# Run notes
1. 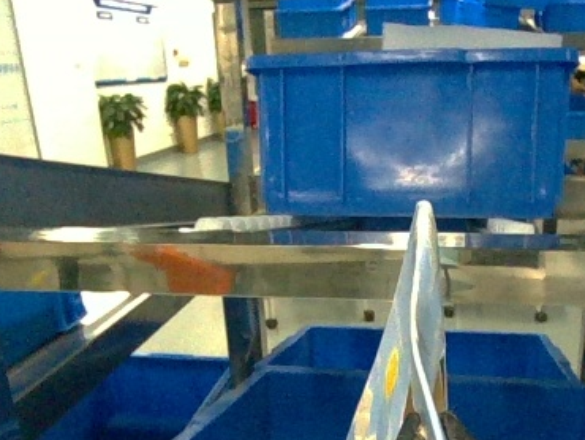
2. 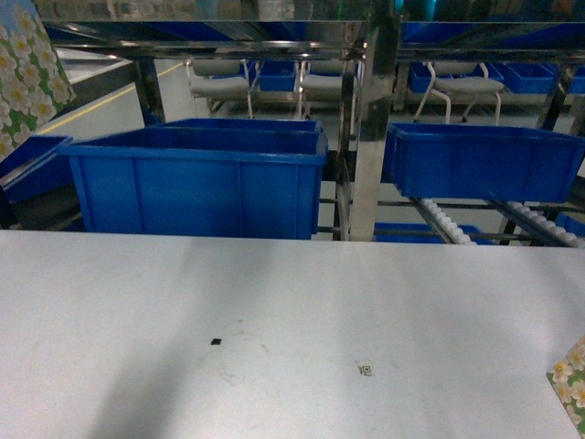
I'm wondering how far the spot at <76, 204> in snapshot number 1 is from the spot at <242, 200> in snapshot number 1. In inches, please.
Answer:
18.1 inches.
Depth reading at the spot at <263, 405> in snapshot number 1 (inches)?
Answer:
34.9 inches.
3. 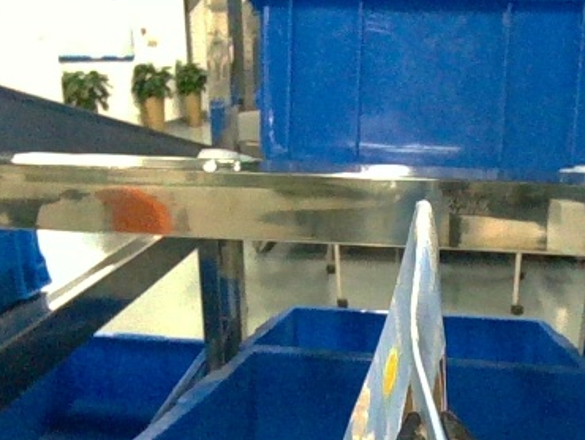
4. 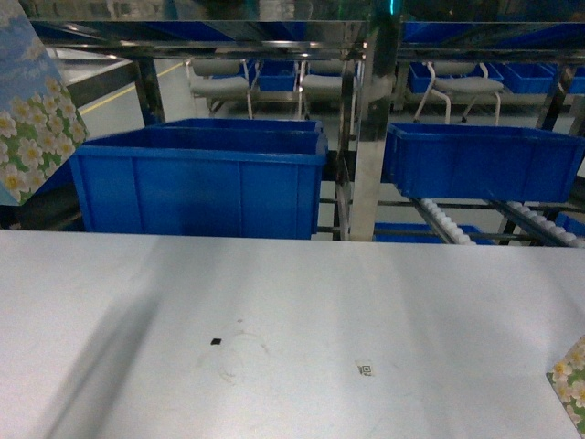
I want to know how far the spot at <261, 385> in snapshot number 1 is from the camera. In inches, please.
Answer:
34.9 inches.
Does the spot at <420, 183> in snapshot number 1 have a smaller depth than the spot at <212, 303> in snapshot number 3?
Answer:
Yep.
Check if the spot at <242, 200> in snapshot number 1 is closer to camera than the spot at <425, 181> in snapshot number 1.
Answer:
Nope.
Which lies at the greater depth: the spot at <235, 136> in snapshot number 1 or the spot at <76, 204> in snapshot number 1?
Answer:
The spot at <235, 136> in snapshot number 1.
